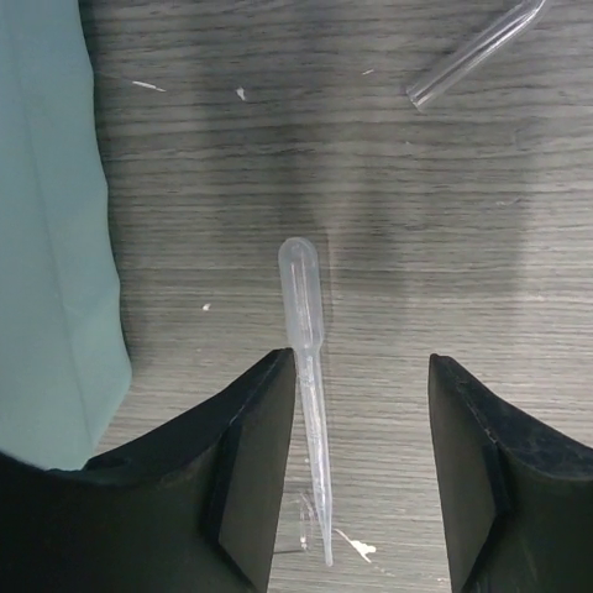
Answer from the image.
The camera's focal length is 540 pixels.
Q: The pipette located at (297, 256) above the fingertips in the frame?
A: Yes.
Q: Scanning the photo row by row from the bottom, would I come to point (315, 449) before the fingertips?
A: Yes.
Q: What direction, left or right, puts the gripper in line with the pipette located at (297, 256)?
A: Left.
